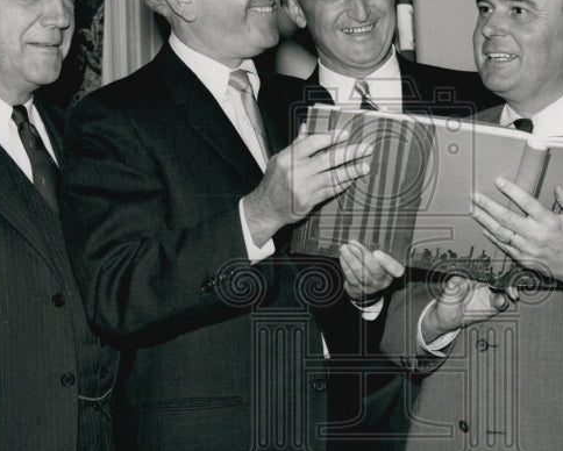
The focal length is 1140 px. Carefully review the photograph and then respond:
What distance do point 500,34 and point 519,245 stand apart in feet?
1.97

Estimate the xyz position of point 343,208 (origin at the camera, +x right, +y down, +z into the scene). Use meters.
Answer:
(0.14, -0.04, 2.54)

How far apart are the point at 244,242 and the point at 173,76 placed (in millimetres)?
479

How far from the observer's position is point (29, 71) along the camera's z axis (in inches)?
113

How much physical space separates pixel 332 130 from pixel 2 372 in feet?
3.43

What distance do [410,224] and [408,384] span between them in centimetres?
55

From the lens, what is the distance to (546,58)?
8.73ft

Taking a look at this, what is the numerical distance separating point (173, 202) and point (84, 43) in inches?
29.1

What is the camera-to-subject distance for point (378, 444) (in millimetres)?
2931

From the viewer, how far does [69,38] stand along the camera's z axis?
2936 mm

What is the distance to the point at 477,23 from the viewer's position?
2.86 meters

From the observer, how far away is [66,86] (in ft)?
10.3

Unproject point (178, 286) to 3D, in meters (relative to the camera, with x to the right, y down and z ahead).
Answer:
(-0.23, 0.14, 2.64)

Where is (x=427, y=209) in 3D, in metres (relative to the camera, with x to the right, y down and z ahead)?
(0.32, -0.03, 2.48)

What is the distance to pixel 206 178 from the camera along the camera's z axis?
273 cm

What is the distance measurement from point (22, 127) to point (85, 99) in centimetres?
17

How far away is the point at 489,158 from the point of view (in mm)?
2328

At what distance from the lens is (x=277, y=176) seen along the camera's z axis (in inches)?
98.1
